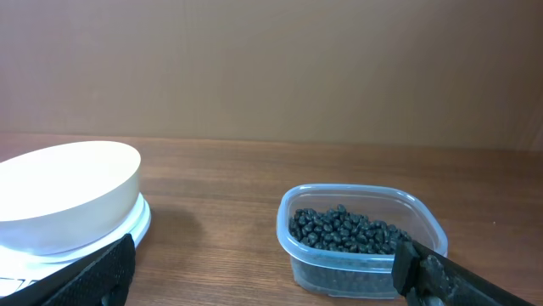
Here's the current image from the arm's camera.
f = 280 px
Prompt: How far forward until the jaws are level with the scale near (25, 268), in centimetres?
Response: 13.3 cm

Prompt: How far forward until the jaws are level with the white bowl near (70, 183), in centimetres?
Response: 24.1 cm

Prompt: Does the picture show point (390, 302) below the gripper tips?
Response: yes

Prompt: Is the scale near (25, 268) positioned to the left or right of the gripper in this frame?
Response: left

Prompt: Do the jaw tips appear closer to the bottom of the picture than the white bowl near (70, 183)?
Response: yes

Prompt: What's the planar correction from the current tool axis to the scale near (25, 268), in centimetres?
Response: left: 25.2 cm and down: 15.5 cm

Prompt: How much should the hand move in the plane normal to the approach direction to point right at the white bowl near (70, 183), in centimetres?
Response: left: 26.6 cm and down: 11.7 cm

